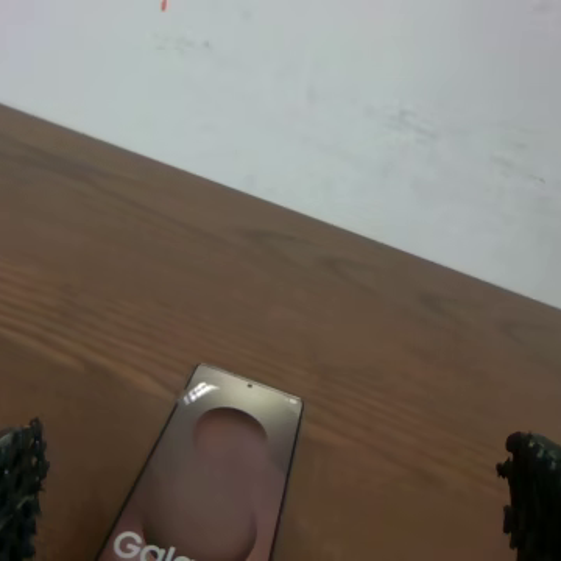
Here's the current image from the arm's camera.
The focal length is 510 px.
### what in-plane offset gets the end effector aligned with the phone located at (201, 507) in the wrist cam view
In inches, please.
1.8 inches to the left, then 6.0 inches down

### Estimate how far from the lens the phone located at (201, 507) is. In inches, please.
approx. 10.4 inches

